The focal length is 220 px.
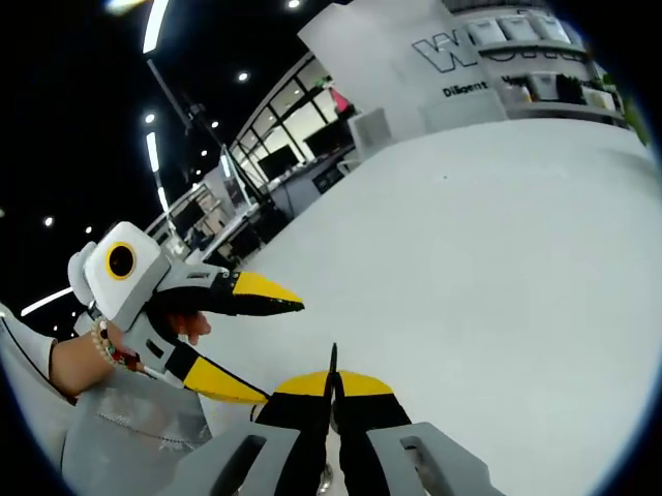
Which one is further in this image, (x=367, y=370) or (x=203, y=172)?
(x=203, y=172)

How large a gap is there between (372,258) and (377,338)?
0.134 m

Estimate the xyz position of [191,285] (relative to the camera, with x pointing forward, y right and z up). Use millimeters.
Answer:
(136, -104, -16)

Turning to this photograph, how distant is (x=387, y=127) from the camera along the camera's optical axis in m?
1.536

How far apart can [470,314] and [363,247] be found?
211 mm

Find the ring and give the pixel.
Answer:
(333, 362)

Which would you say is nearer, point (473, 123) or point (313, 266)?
point (313, 266)

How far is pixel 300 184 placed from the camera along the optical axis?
210.0 centimetres

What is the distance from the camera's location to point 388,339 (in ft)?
0.633

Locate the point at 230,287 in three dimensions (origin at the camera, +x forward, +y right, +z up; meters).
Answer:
(0.136, -0.070, -0.017)

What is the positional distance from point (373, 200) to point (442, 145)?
0.388 meters

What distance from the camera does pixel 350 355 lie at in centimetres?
20.0

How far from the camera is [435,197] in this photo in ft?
1.136

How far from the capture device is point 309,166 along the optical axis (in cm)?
220.1

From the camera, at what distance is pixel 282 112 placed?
10.515ft

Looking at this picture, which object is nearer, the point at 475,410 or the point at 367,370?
the point at 475,410

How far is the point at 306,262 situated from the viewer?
1.354ft

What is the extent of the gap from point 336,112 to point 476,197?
236.5 centimetres
